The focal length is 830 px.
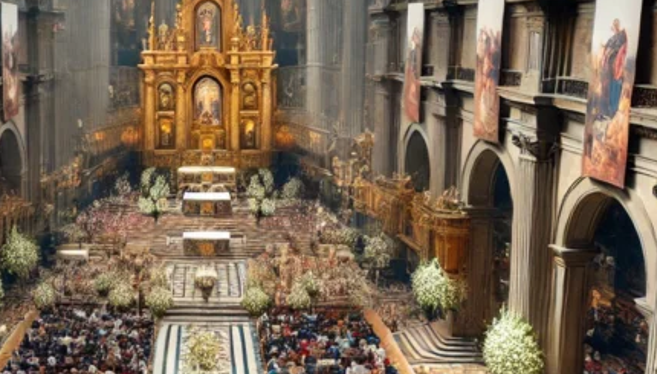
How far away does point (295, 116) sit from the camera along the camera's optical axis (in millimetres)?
44783

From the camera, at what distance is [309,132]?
143 ft

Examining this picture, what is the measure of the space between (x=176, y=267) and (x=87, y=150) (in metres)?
11.3

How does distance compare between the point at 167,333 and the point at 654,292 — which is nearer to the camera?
the point at 654,292

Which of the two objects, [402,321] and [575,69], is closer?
[575,69]

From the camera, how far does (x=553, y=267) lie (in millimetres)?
19969

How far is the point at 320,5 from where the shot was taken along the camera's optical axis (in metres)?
41.7

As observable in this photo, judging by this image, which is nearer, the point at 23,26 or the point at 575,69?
the point at 575,69

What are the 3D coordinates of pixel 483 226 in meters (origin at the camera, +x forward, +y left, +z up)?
(24.93, -4.27, -1.13)

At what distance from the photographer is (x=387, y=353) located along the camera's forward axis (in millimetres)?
24236

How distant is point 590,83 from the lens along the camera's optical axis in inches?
676

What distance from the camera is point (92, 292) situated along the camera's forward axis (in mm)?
27796

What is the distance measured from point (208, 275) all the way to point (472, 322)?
29.3 ft

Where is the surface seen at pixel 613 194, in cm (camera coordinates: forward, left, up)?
(1732, -535, -15)

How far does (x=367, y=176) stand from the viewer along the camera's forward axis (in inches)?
1403

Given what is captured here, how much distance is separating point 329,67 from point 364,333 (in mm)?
19895

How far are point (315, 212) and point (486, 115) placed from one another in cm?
1703

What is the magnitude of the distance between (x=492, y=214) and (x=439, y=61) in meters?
5.20

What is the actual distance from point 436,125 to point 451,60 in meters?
2.24

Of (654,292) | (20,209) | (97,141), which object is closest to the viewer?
(654,292)

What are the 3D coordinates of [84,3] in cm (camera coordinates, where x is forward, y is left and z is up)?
(3972, 1196, 905)

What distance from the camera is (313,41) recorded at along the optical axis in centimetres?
4266

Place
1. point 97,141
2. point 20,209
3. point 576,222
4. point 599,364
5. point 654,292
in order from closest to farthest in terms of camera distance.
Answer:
point 654,292 → point 576,222 → point 599,364 → point 20,209 → point 97,141
